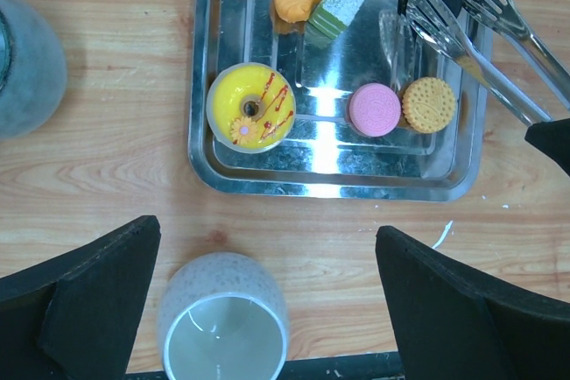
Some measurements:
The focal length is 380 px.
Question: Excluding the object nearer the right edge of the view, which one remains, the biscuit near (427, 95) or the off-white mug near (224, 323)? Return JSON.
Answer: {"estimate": "the off-white mug"}

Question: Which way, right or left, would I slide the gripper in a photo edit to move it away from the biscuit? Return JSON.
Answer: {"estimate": "left"}

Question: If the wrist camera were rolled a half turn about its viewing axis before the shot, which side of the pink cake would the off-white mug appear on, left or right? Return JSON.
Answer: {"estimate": "right"}

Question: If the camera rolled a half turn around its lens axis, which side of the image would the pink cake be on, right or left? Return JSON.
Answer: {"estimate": "left"}

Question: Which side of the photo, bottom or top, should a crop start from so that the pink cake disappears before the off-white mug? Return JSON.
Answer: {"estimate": "top"}

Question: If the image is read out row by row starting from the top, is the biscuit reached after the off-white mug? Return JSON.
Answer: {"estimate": "no"}

